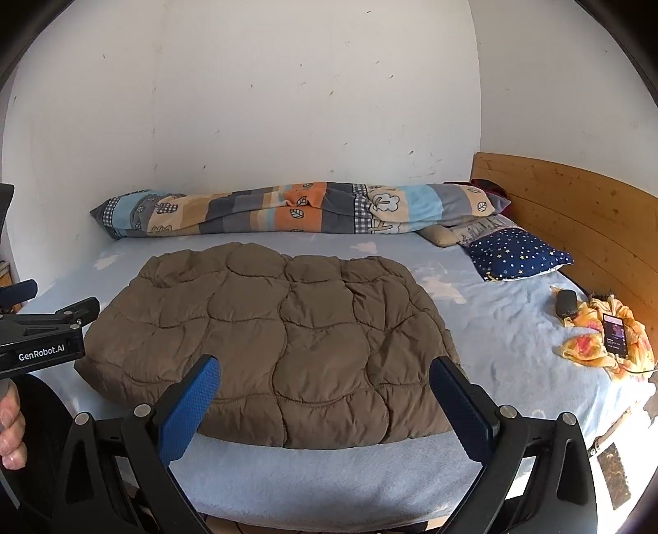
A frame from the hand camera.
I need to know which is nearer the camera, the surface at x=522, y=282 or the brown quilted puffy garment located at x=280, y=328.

The brown quilted puffy garment located at x=280, y=328 is in front.

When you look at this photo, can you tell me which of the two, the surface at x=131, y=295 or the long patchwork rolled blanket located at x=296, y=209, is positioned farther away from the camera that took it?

The long patchwork rolled blanket located at x=296, y=209, it's more distant.

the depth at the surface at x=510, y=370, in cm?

Close to 31.1 centimeters.

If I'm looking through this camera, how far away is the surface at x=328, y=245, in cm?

80.6 centimeters from the camera.

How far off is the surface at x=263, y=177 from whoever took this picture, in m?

1.245 meters, roughly.

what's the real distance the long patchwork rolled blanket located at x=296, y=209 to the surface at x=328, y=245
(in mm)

Just about 198 millimeters.

